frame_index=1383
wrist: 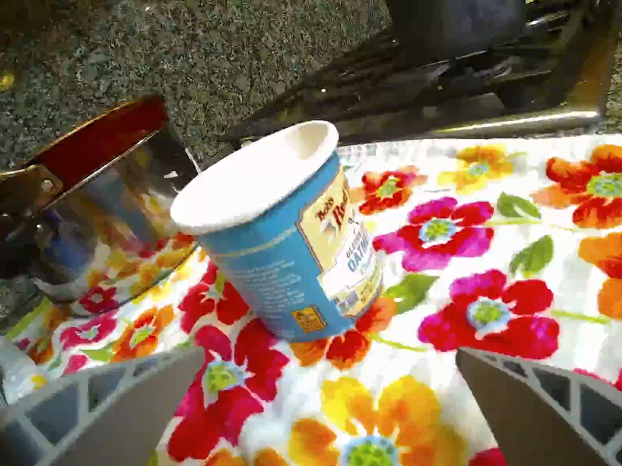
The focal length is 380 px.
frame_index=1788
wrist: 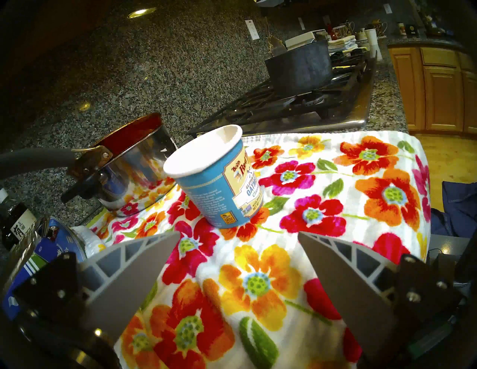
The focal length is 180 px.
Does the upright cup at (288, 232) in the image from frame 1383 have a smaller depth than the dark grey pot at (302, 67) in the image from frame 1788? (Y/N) Y
